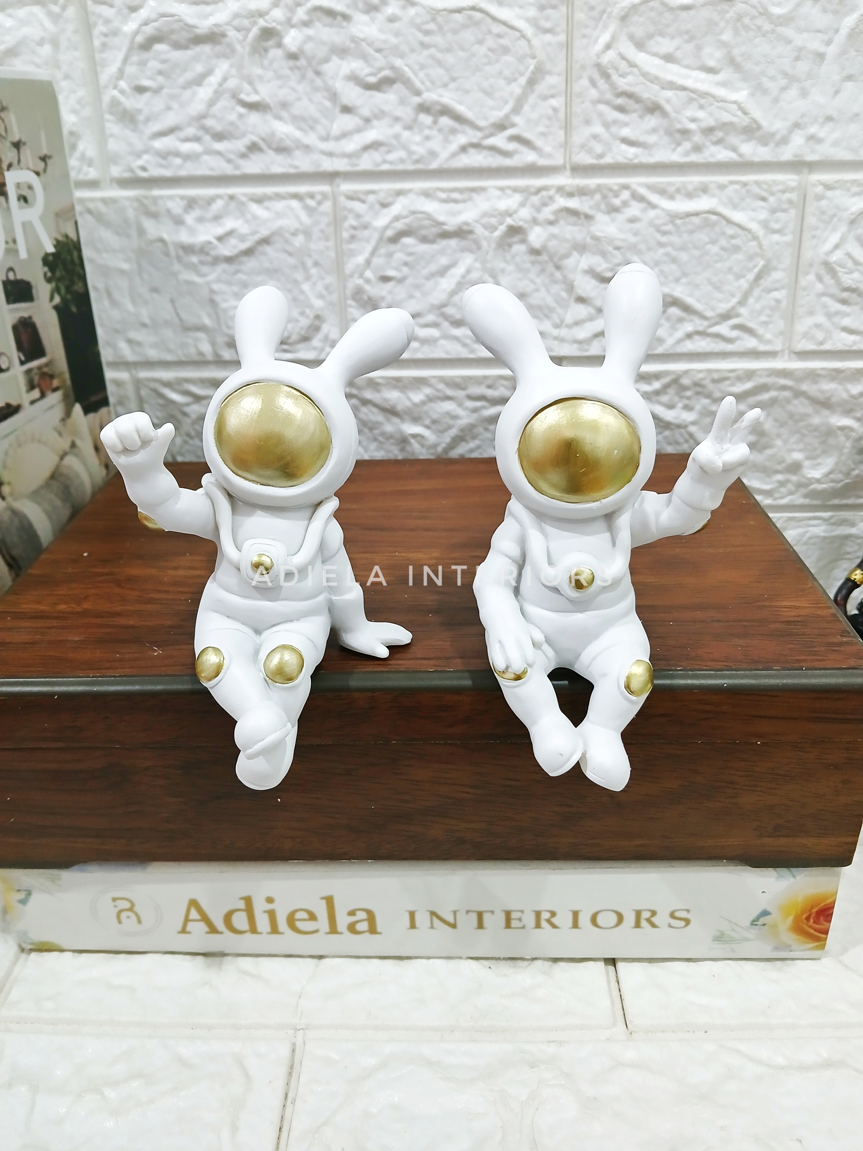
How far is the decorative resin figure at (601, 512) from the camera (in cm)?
23.1
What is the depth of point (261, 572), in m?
0.20
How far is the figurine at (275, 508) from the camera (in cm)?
23.2
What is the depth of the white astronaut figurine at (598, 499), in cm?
23.1
